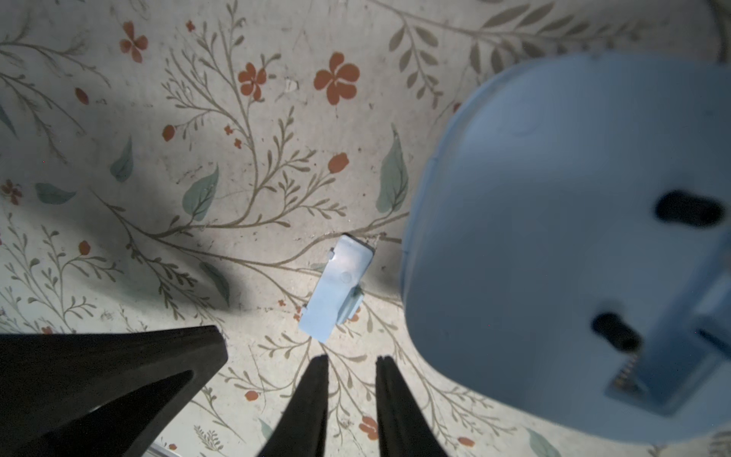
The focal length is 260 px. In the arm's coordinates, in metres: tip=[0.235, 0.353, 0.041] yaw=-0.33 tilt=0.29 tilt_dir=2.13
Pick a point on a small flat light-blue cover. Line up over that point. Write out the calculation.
Small flat light-blue cover: pixel (336, 289)
Going straight down, the gripper lands at: (372, 312)
Offset right in the image ≈ -0.018 m
Offset up in the image ≈ 0.011 m
Image right, in the arm's axes = (cos(yaw), sin(yaw)) = (cos(-0.33), sin(-0.33)) = (0.946, -0.324)
Image up, in the arm's axes = (-sin(yaw), cos(yaw)) = (0.324, 0.946)
Move = offset right × image right + offset up × image up = -0.018 × (0.946, -0.324) + 0.011 × (0.324, 0.946) = (-0.013, 0.016) m
New position = tip + move = (0.235, 0.353) + (-0.013, 0.016) = (0.222, 0.369) m
Distance to move = √((-0.013)² + 0.016²) = 0.021 m
Lined up before moving (within 0.02 m)? 0.021 ≥ 0.02, so no
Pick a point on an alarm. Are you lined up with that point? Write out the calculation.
Alarm: pixel (533, 237)
Going straight down, the gripper lands at: (372, 312)
Offset right in the image ≈ 0.047 m
Offset up in the image ≈ 0.054 m
Image right, in the arm's axes = (cos(yaw), sin(yaw)) = (cos(-0.33), sin(-0.33)) = (0.946, -0.324)
Image up, in the arm's axes = (-sin(yaw), cos(yaw)) = (0.324, 0.946)
Move = offset right × image right + offset up × image up = 0.047 × (0.946, -0.324) + 0.054 × (0.324, 0.946) = (0.062, 0.036) m
New position = tip + move = (0.235, 0.353) + (0.062, 0.036) = (0.297, 0.389) m
Distance to move = √(0.062² + 0.036²) = 0.072 m
Lined up (within 0.02 m)? 0.072 ≥ 0.02, so no
